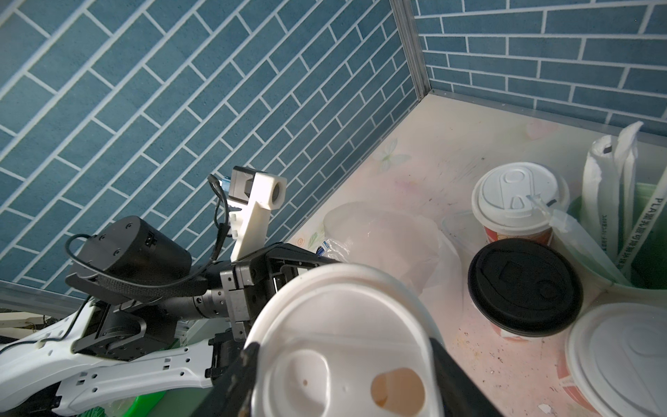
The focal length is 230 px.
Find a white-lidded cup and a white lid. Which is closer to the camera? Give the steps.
White-lidded cup: at (508, 216), depth ≈ 25.5 cm
White lid: at (334, 330), depth ≈ 8.4 cm
Compare the depths: 8.4 < 25.5
Answer: white lid
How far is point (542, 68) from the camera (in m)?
0.454
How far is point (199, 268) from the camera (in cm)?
21.7
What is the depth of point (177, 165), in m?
0.506
